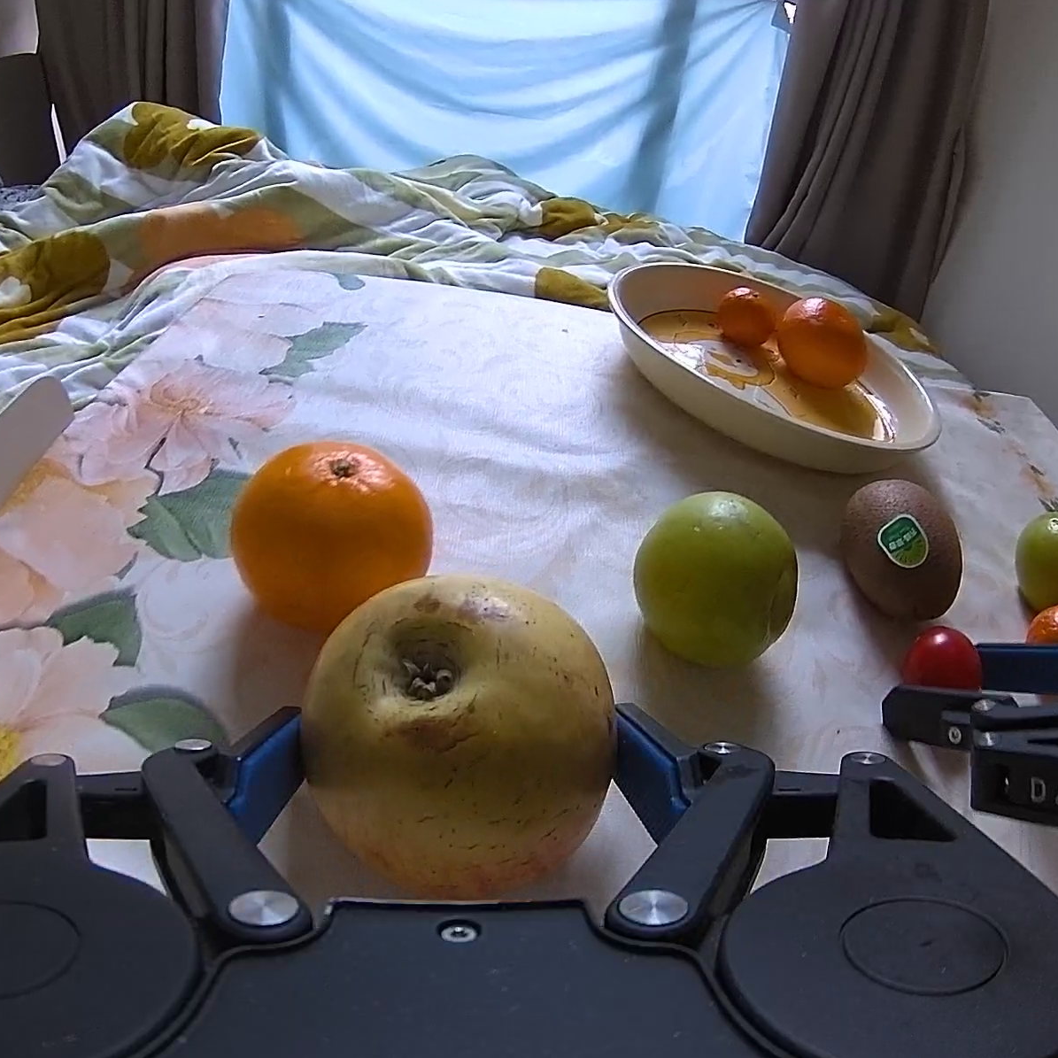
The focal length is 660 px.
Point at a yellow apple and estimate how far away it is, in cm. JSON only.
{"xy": [450, 703], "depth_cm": 11.0}
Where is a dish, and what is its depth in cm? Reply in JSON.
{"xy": [768, 446], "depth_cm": 26.2}
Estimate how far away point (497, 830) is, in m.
0.11
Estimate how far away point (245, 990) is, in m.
0.05
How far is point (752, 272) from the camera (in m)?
1.02
